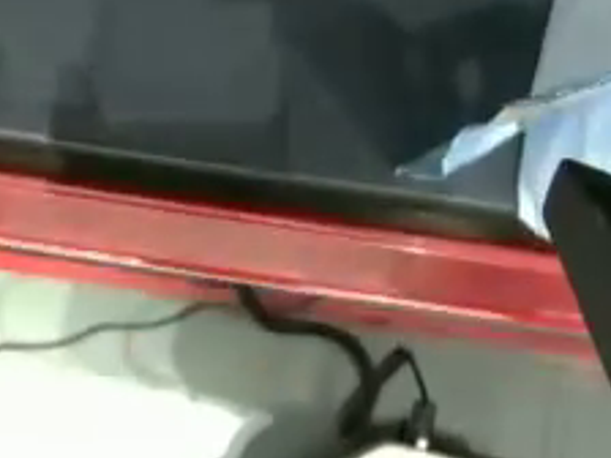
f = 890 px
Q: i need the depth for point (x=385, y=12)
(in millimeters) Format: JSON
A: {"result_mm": 257}
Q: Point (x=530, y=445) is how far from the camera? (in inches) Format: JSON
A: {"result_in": 45.1}
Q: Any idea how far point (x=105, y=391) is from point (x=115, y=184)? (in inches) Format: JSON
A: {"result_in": 36.1}
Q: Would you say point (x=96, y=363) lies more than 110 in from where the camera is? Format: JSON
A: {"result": false}
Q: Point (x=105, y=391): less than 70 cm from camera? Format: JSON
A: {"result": false}
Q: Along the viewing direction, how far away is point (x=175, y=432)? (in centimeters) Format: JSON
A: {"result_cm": 113.1}
